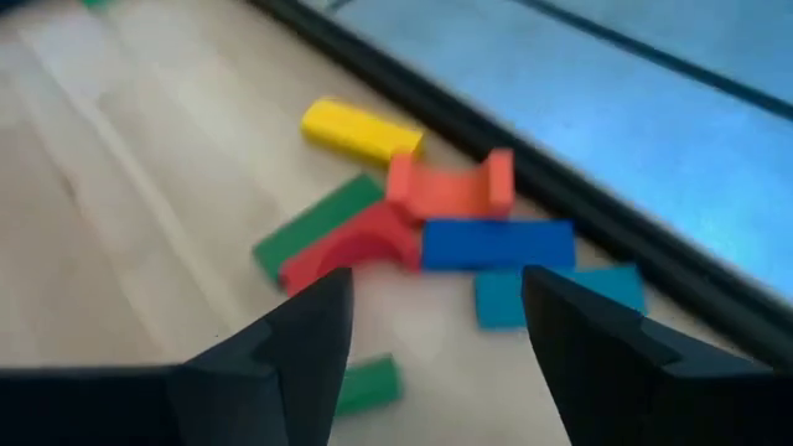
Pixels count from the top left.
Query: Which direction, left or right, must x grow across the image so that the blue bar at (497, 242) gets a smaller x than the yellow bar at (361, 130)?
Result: Left.
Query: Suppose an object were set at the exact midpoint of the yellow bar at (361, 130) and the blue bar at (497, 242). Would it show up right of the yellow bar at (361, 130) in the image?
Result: Yes.
